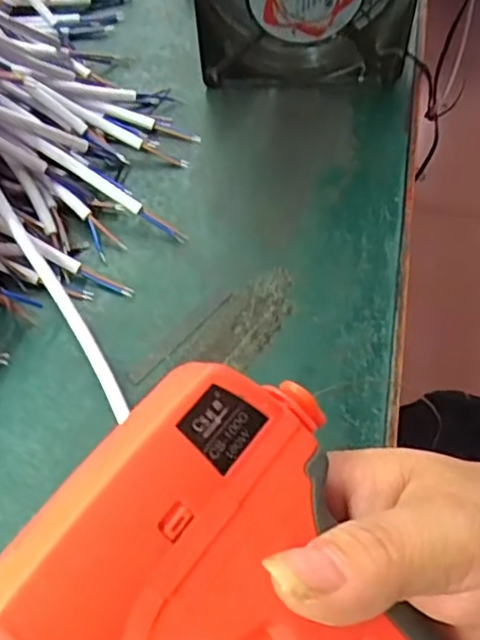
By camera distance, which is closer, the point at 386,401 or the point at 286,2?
the point at 386,401

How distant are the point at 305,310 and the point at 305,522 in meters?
0.150

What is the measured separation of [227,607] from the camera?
16.1cm

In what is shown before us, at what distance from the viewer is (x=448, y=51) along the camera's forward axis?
78.3cm

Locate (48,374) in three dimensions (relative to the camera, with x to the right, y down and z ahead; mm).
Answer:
(-88, 25, 296)

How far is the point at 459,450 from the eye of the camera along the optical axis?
1.441 ft

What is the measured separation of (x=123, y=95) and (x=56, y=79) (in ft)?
0.126

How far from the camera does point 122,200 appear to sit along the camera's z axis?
1.095ft

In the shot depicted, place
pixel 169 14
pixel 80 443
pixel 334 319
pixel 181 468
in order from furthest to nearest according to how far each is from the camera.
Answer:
pixel 169 14
pixel 334 319
pixel 80 443
pixel 181 468

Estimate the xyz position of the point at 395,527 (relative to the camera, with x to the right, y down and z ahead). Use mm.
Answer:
(41, 54, 169)

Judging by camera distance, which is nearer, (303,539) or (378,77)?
(303,539)

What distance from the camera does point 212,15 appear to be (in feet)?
1.246

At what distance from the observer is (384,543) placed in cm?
16.3

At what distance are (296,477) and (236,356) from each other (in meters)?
0.126

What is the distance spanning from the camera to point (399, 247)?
32.7 cm

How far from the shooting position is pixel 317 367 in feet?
0.963

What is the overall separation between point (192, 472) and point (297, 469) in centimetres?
3.2

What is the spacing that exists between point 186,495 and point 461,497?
0.263 feet

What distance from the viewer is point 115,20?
437mm

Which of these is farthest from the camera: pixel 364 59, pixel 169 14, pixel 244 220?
pixel 169 14

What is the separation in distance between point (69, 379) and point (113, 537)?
15.6 cm

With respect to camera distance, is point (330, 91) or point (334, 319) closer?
point (334, 319)

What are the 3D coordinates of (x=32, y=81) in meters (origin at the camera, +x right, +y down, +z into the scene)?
(-0.111, -0.128, 0.346)
